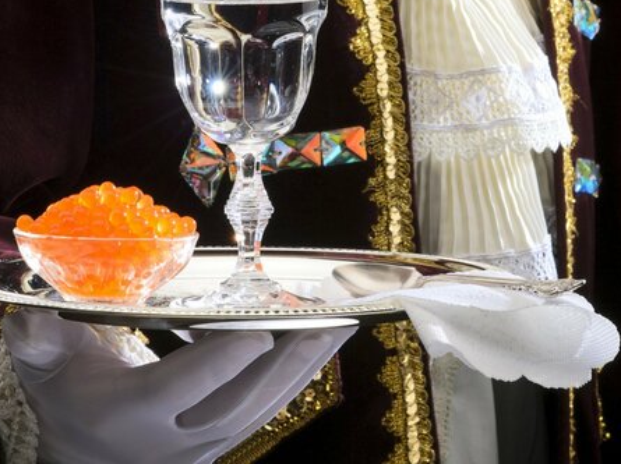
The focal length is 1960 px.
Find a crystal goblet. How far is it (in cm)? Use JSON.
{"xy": [246, 81], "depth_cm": 94.3}
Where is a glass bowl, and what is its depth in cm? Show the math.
Position in the image: (105, 264)
Opposite edges: (24, 259), (183, 266)
Apparent size = sqrt((183 - 24)**2 + (266 - 259)**2) = 159 px
True size ~ 7.5 cm
Distance = focal length * true size / apparent size = 1960 * 7.5 / 159 = 92.5 cm
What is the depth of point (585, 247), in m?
1.277
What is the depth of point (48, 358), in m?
0.951
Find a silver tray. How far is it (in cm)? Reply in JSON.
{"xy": [208, 273], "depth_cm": 99.7}
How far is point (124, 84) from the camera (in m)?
1.128
